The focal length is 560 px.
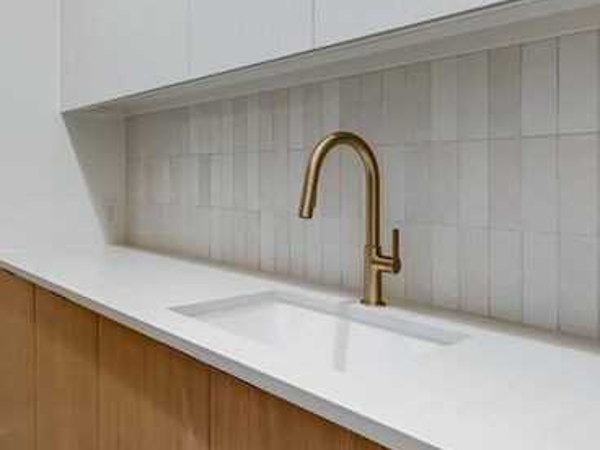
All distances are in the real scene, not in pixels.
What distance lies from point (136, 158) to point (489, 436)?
1710mm

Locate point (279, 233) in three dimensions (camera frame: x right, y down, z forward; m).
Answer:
(-0.08, 0.02, 1.58)

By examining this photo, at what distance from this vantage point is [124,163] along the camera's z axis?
214 cm

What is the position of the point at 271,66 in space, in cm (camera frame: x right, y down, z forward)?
(-7, -36, 123)

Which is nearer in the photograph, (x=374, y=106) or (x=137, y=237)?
(x=374, y=106)

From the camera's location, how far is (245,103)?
64.2 inches

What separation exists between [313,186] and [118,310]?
45 cm

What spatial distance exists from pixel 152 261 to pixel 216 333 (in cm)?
83

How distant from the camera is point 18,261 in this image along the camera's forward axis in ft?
5.24

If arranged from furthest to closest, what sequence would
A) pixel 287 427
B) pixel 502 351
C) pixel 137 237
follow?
pixel 137 237 → pixel 502 351 → pixel 287 427

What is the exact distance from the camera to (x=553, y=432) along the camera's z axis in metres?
0.70

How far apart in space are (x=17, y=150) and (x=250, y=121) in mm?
853

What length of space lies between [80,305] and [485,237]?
2.80 ft

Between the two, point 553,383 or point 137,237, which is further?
point 137,237

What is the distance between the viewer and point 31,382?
151 cm

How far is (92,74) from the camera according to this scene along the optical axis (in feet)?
5.58

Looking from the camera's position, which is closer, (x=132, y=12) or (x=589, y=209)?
(x=589, y=209)

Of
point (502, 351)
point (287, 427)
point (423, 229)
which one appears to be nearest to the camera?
point (287, 427)

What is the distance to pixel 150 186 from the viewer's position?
6.67ft

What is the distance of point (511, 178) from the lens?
45.8 inches

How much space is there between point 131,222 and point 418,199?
125 cm

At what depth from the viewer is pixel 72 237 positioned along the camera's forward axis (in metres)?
1.97

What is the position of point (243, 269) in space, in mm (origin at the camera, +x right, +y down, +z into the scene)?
(-183, 123, 1664)
